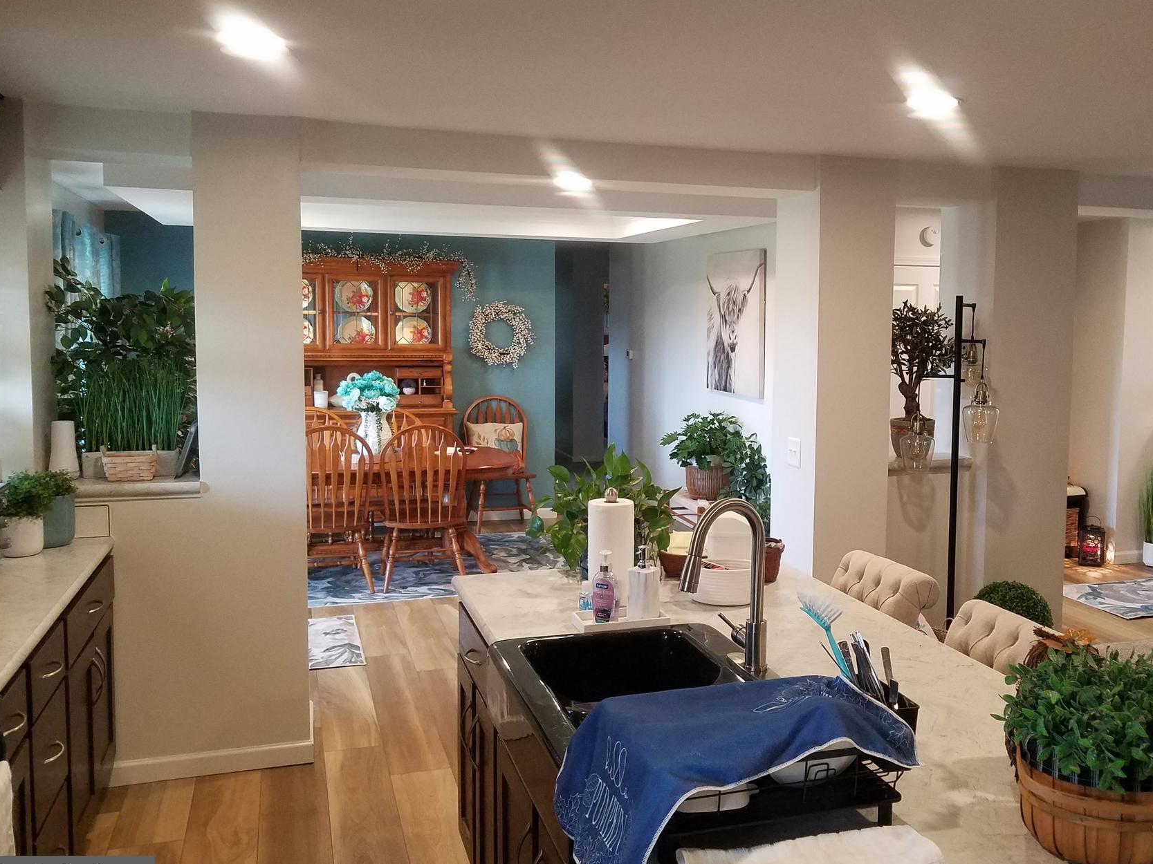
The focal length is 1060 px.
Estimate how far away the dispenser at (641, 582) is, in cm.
291.4
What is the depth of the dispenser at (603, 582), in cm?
283.6
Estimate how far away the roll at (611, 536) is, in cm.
309.6
